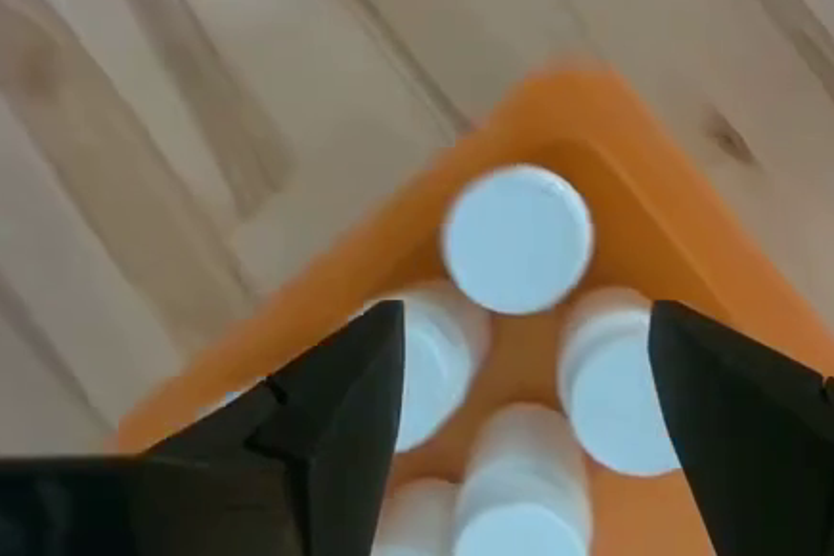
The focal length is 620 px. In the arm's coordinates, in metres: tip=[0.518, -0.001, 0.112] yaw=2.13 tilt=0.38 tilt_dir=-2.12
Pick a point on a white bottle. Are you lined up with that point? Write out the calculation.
White bottle: at (521, 505)
Where the gripper would land: (556, 300)
Error right in the picture ≈ -0.009 m
Error up in the picture ≈ -0.052 m
Picture right, in the arm's axes = (cos(yaw), sin(yaw)) = (cos(2.13), sin(2.13)) = (-0.531, 0.848)
Picture up, in the arm's axes = (-sin(yaw), cos(yaw)) = (-0.848, -0.531)
Move = error right × picture right + error up × picture up = -0.009 × (-0.531, 0.848) + (-0.052) × (-0.848, -0.531) = (0.049, 0.020) m
New position = tip + move = (0.518, -0.001) + (0.049, 0.020) = (0.567, 0.019) m
Distance to move = √(0.049² + 0.020²) = 0.053 m
Lined up (within 0.02 m)? 0.053 ≥ 0.02, so no
